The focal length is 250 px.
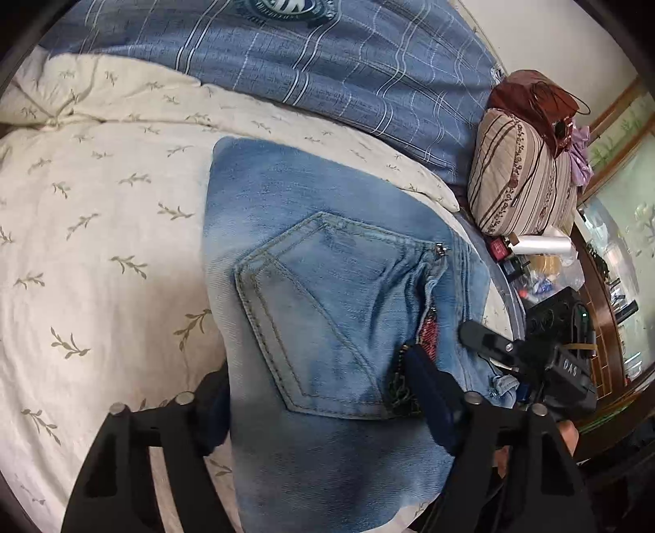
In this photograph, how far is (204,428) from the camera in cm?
6.4

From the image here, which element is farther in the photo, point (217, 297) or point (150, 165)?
point (150, 165)

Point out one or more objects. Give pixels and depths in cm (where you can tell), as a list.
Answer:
- red bag [532, 99]
- cream leaf-print quilt [102, 205]
- cluttered wooden bedside shelf [573, 287]
- blue plaid blanket [328, 70]: 27.7 cm
- striped pillow [520, 172]: 39.5 cm

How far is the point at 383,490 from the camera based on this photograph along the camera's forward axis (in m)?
0.078

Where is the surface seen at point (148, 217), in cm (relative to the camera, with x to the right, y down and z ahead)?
(-11.4, -4.1, 12.8)

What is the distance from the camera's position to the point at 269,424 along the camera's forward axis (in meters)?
0.085

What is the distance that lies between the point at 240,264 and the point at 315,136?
253mm

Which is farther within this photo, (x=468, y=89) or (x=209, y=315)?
(x=468, y=89)

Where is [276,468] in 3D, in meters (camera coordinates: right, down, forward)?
(-0.019, 0.072, 0.076)

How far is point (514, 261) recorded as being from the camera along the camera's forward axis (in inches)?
21.60

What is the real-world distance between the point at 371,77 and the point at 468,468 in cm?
47.0

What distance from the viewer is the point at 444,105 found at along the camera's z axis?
41.2cm

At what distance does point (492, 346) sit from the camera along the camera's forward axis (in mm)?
145

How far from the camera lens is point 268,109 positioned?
0.264 metres

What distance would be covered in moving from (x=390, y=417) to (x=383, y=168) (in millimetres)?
337

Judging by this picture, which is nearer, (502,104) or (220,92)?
(220,92)

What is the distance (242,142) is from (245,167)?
29 mm

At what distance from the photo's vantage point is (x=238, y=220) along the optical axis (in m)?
0.123
